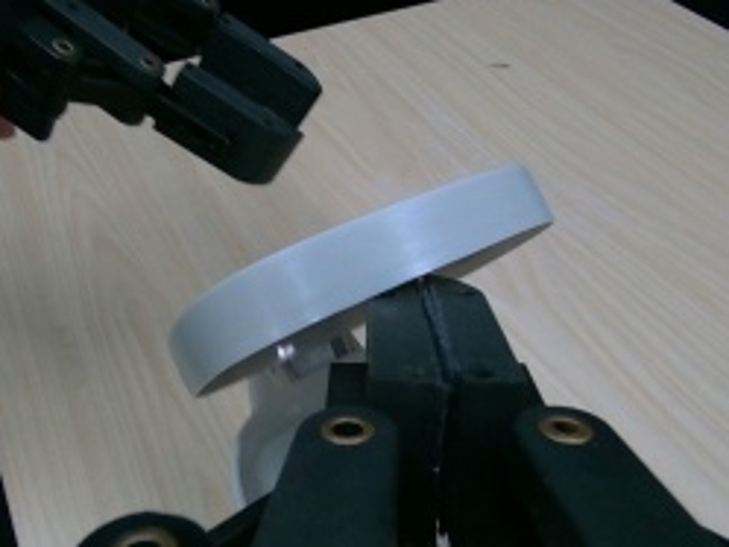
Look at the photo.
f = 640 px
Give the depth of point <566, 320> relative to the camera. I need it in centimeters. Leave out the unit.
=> 31.0
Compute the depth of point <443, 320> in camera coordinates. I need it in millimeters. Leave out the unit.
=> 94
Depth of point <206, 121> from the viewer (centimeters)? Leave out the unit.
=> 18.1
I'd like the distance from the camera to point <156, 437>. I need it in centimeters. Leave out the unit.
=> 25.8
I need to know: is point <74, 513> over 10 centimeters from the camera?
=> yes
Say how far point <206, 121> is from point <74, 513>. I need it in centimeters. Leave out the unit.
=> 15.8
